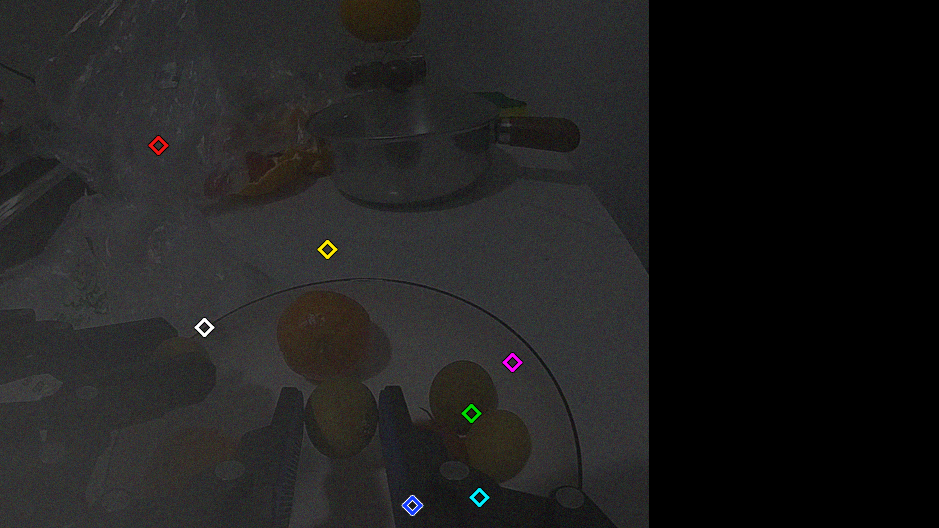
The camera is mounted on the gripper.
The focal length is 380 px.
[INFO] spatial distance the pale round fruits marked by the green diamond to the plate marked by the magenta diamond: 2.8 cm
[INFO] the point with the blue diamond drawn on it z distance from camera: 6.7 cm
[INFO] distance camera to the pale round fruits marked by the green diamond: 12.4 cm
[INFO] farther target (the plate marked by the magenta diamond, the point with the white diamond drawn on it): the point with the white diamond drawn on it
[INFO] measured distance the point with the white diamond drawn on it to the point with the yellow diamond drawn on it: 11.8 cm
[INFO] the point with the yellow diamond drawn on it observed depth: 27.5 cm
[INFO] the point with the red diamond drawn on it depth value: 34.1 cm
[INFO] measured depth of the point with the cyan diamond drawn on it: 6.4 cm
